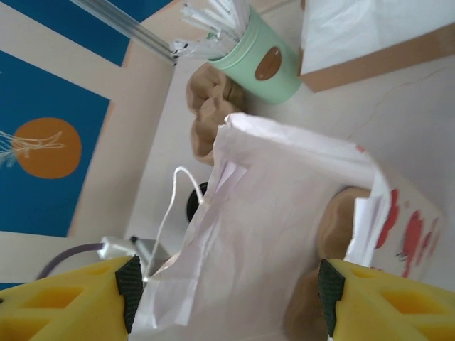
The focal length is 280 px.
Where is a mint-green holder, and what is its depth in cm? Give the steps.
Pixel: (240, 64)
Edges: (244, 87), (281, 40)
Span in the image = sqrt((281 - 244)^2 + (87 - 40)^2) = 60 px
True span: about 9.7 cm
Depth = focal length * true span / span in the image = 280 * 9.7 / 60 = 45.3 cm
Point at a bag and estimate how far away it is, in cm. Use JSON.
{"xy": [225, 289], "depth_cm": 27.5}
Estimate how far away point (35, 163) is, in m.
0.71
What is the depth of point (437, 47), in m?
0.34
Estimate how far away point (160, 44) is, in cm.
90.9
